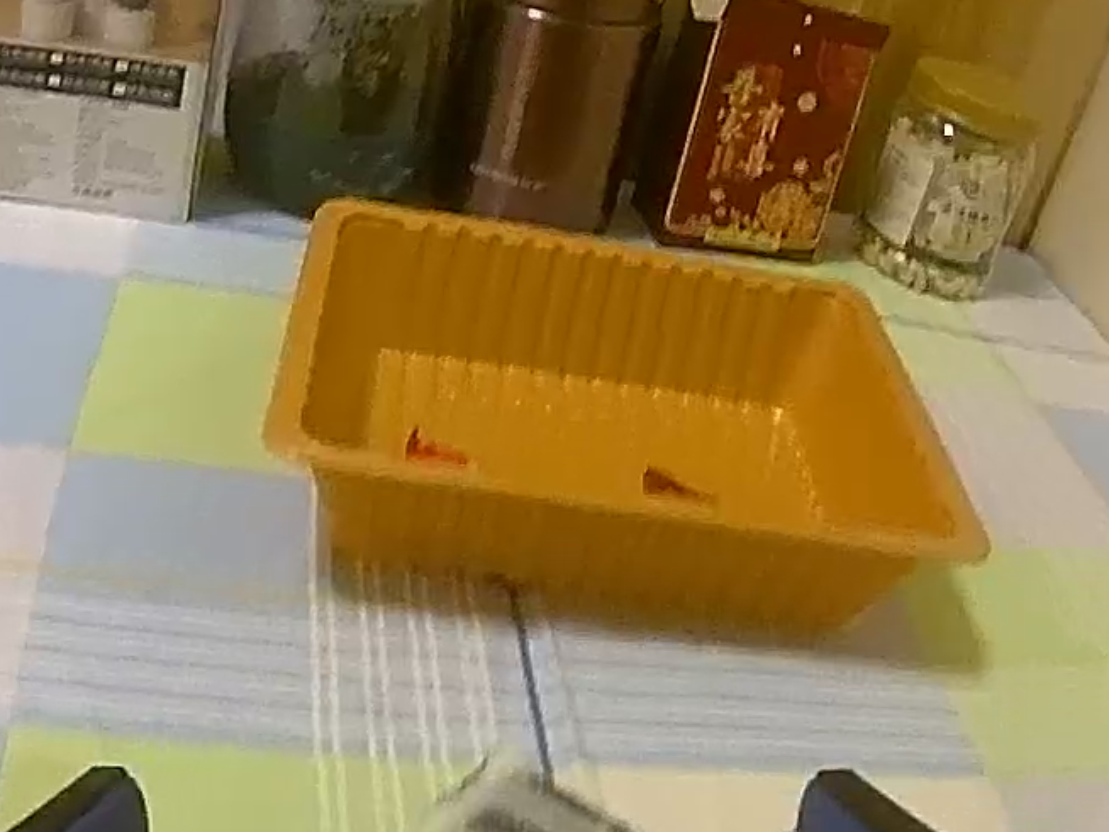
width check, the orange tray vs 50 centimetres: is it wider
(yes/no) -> no
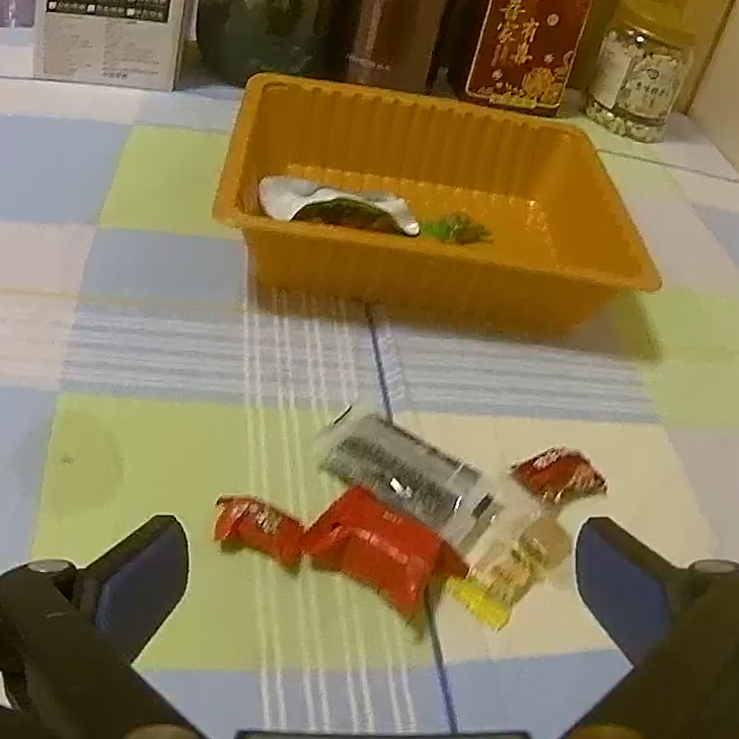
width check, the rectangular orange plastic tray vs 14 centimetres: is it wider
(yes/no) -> yes
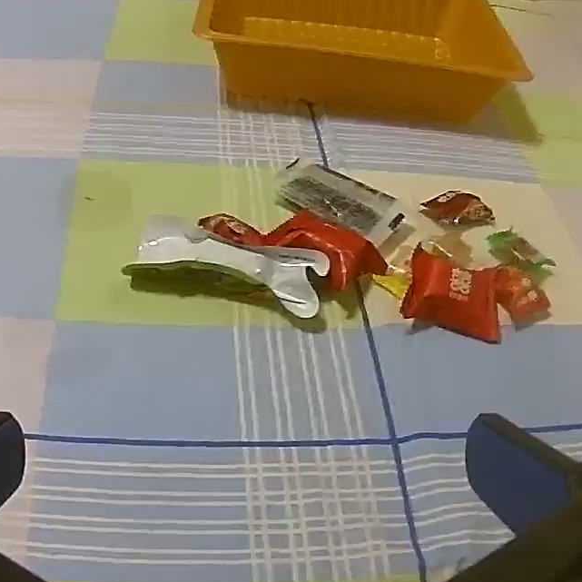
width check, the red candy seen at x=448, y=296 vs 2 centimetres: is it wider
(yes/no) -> yes
